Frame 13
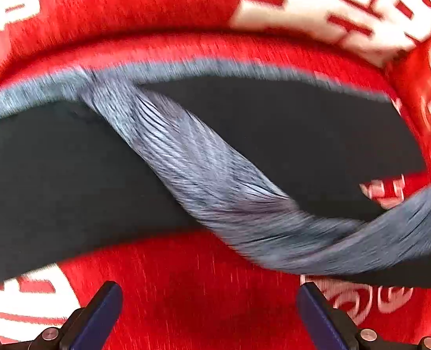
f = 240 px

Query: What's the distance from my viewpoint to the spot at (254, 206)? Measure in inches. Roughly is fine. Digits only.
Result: 7
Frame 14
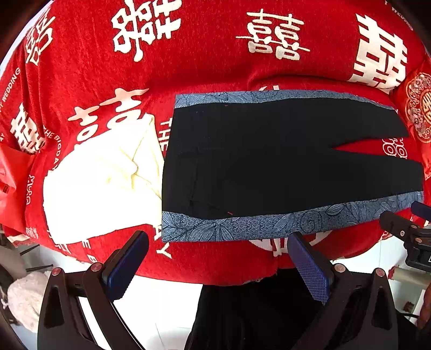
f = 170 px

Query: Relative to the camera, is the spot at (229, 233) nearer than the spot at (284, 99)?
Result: Yep
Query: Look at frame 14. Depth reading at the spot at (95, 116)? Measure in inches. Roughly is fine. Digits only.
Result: 18
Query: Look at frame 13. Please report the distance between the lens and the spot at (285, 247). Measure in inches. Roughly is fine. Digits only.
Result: 7
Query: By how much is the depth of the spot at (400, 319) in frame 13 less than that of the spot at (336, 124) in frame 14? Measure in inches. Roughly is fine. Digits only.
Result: 6
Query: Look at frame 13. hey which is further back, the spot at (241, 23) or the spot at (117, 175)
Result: spot at (241, 23)
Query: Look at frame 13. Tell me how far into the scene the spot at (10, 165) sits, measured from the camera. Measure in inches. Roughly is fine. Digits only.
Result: 6
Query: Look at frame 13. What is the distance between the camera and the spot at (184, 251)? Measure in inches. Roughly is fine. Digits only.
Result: 6
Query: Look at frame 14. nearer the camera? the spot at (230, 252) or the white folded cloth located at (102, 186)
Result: spot at (230, 252)
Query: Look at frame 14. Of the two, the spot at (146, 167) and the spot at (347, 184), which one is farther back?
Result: spot at (146, 167)
